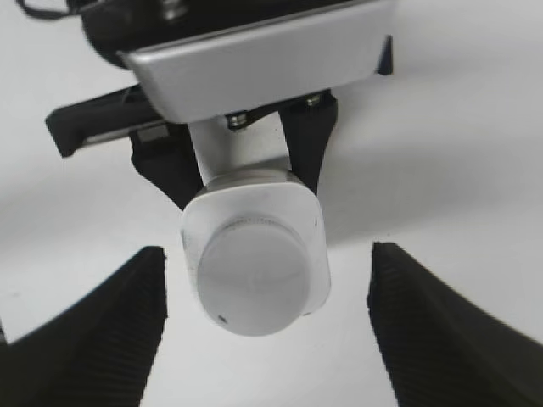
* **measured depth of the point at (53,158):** 26.3 cm
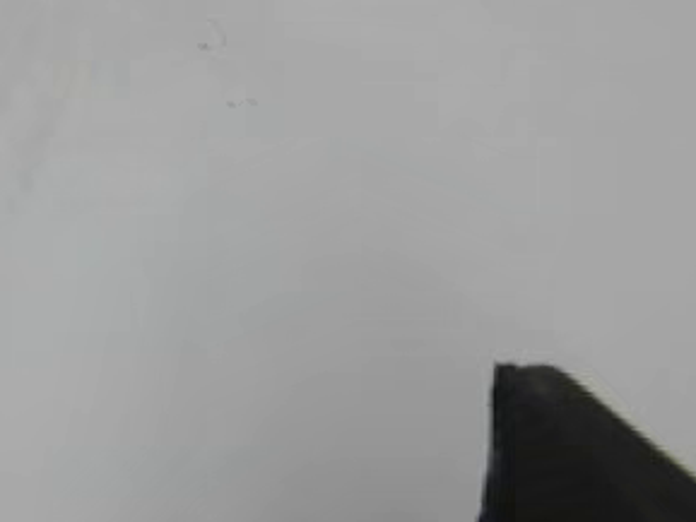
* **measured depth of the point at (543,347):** 38.0 cm
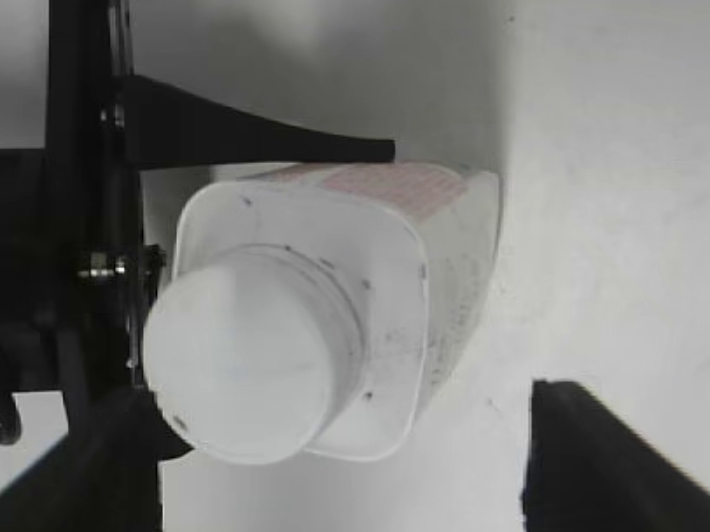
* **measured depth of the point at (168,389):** 14.6 cm
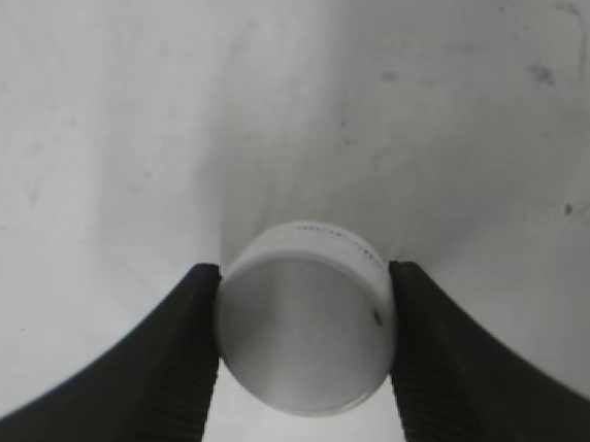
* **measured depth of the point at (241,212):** 12.9 cm
